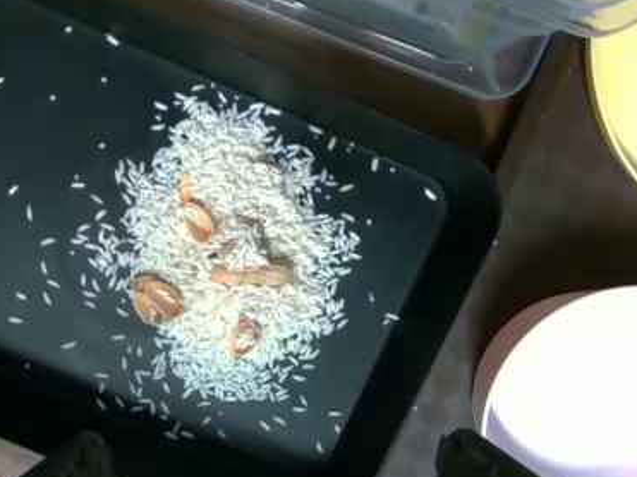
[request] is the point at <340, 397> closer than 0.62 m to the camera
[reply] yep
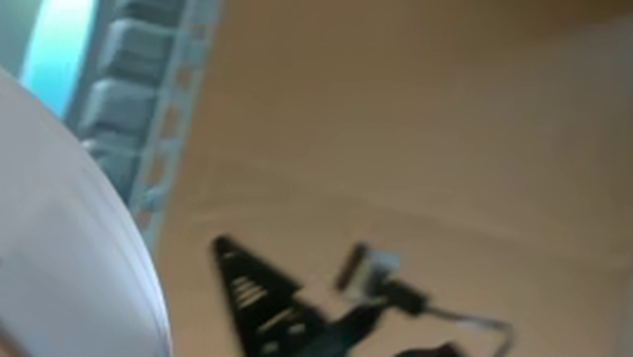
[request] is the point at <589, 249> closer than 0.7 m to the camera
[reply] nope
